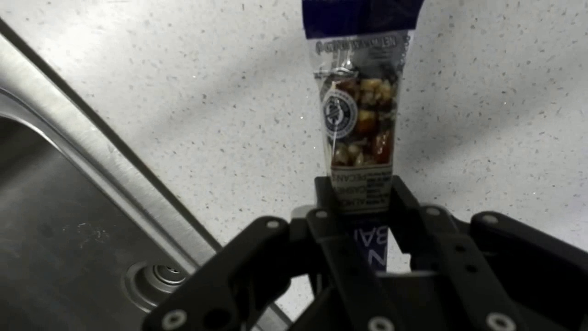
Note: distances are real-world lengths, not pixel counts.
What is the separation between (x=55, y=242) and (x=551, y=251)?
55.7cm

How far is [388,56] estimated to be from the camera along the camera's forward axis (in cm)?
12.6

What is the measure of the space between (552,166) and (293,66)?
0.20m

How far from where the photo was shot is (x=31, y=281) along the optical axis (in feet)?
1.63

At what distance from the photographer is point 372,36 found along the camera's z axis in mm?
123

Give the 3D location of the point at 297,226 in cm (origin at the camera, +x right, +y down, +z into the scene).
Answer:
(0.0, 2.5, 12.8)

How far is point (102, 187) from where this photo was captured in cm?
27.1

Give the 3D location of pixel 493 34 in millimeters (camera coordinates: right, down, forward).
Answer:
(123, -79, 210)

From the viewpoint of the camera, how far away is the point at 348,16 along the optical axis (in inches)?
4.76

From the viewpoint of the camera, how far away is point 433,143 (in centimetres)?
24.3

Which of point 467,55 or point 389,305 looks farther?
point 467,55

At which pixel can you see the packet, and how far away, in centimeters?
[363,114], 13.5 centimeters

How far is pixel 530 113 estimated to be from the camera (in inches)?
9.11

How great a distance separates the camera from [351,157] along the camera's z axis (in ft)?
0.47

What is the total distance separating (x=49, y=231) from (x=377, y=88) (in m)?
0.51

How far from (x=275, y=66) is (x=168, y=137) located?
9.6 cm

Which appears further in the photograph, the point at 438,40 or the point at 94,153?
the point at 94,153

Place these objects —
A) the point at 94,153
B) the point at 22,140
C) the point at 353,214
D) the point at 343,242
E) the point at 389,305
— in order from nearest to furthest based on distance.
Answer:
1. the point at 389,305
2. the point at 343,242
3. the point at 353,214
4. the point at 94,153
5. the point at 22,140
